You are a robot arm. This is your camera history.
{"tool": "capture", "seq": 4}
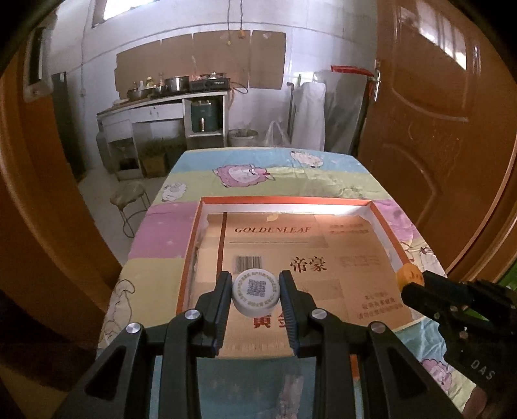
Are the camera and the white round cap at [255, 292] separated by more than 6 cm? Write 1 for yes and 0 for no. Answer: 1
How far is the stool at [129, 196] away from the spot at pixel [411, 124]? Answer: Roughly 148.9 cm.
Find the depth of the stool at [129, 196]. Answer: Roughly 101.6 cm.
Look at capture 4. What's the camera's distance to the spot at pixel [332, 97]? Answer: Roughly 143.4 cm.
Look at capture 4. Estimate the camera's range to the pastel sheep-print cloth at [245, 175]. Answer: Roughly 42.2 cm.
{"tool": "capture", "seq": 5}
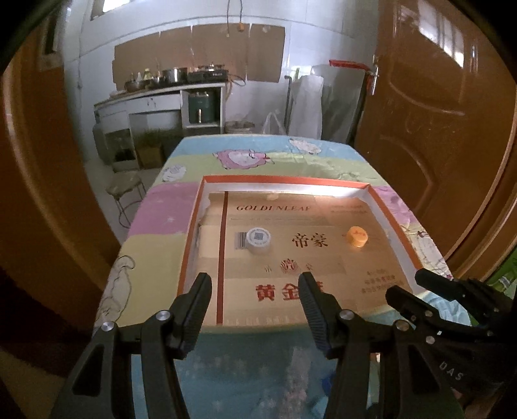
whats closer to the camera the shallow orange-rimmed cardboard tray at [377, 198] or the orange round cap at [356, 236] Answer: The orange round cap.
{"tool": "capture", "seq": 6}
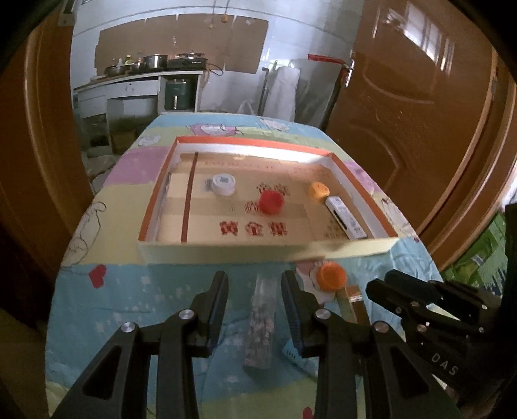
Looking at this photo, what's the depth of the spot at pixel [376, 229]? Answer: Roughly 25.4 cm.
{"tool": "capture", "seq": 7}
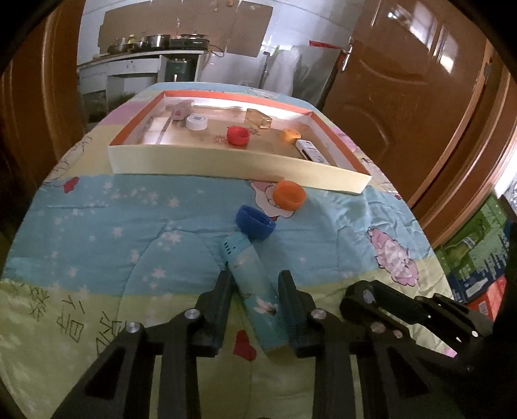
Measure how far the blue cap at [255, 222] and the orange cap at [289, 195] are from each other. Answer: Roughly 5.7 cm.
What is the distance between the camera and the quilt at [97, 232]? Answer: Roughly 11.8 cm.
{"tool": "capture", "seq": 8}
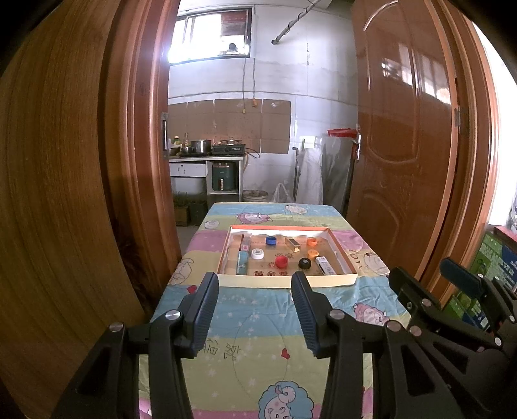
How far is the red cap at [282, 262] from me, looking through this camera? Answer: Roughly 45.1 cm.
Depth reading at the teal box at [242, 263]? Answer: Roughly 44.4 cm.
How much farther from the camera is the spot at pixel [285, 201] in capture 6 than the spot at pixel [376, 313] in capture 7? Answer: 16.1 cm.
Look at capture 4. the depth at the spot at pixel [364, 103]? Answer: Roughly 87.5 cm.
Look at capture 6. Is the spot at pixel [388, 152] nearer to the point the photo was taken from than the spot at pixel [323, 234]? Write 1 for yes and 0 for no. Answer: 0
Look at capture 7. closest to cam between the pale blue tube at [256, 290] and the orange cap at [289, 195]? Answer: The pale blue tube.
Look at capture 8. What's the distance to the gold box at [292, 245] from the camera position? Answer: Roughly 50.4 cm.
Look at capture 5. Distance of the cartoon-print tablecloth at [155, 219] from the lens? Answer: Roughly 26.6 cm.
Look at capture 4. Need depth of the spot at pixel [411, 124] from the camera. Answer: Roughly 52.5 cm.
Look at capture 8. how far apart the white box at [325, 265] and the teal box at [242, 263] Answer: Roughly 19.3 cm.
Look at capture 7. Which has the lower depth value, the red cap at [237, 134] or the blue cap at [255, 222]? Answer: The blue cap.
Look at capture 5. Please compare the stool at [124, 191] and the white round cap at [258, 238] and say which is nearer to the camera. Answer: The white round cap.
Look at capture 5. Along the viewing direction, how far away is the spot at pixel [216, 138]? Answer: Roughly 51.9 cm.
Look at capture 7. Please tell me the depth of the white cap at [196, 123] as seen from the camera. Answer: Roughly 22.7 cm.
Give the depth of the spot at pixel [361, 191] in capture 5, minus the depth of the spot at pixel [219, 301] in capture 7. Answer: 24.0 cm.
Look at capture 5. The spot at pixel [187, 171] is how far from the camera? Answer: Roughly 37.1 cm.
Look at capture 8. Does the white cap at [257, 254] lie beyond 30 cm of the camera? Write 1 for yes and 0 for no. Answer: 1
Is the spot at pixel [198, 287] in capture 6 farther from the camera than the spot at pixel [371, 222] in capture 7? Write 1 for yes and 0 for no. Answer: 0
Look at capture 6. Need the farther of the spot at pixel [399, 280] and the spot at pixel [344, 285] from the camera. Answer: The spot at pixel [344, 285].
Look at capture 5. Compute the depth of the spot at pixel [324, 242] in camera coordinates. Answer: Roughly 25.1 cm.
